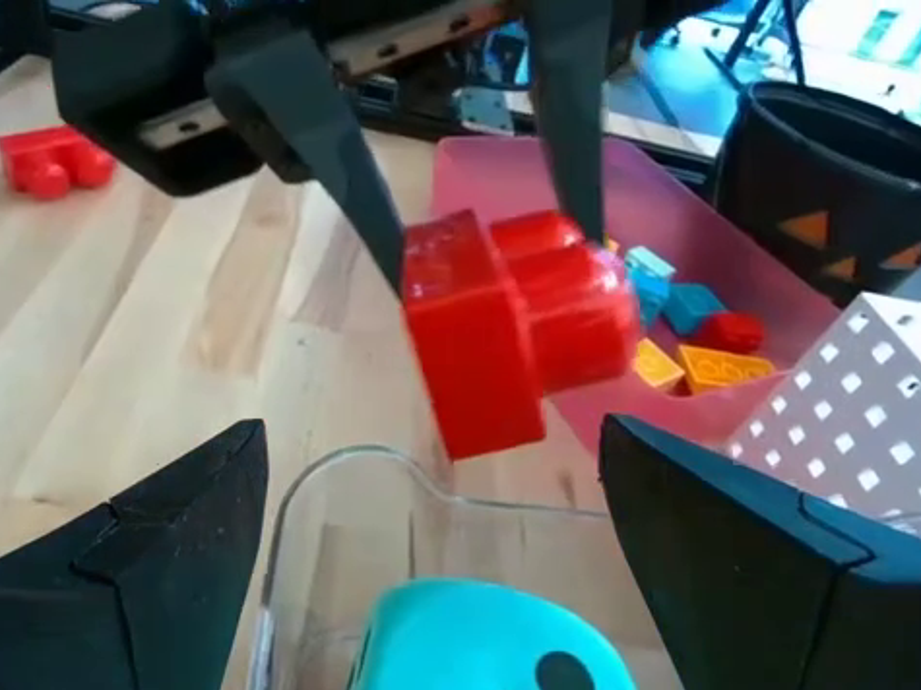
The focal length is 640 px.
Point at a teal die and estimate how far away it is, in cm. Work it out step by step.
Location: (466, 638)
Edge pixels: (365, 638), (603, 638)
Apparent size = 603 − 365 = 238 px
True size ≈ 7.2 cm
Distance from the camera = focal length × true size ÷ apparent size = 640 × 7.2 ÷ 238 = 19.4 cm
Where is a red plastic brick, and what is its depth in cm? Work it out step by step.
Location: (53, 161)
Edge pixels: (52, 129), (63, 194)
Apparent size = √((63 − 52)² + (194 − 129)²) = 66 px
True size ≈ 4.3 cm
Distance from the camera = focal length × true size ÷ apparent size = 640 × 4.3 ÷ 66 = 41.7 cm
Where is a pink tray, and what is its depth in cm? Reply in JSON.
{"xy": [493, 183], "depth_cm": 48.9}
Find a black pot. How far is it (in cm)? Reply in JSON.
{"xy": [850, 190], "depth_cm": 38.5}
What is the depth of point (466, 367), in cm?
10.9
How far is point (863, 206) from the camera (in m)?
0.386
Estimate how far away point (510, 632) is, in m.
0.184
